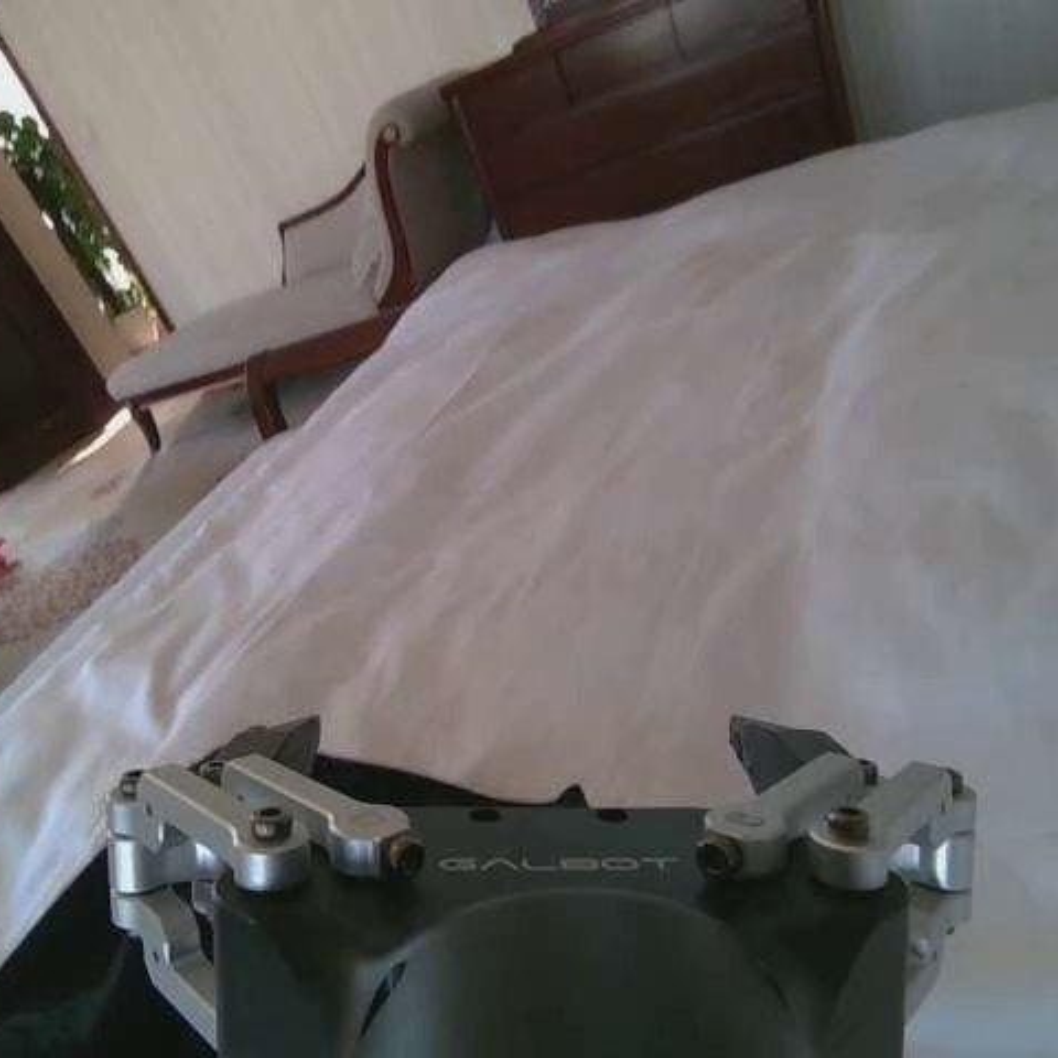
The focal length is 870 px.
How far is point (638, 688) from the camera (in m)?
0.453
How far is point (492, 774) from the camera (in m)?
0.440
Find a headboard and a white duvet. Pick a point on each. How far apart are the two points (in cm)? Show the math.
Headboard: pixel (631, 109), depth: about 256.7 cm
White duvet: pixel (816, 446), depth: about 56.6 cm
Gap in the image plane: about 123.9 cm
Depth gap = 256.7 - 56.6 = 200.1 cm
Distance = sqrt(gap in the image plane^2 + depth gap^2) = sqrt(123.9^2 + 200.1^2) = 235.4 cm
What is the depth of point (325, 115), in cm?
339.1
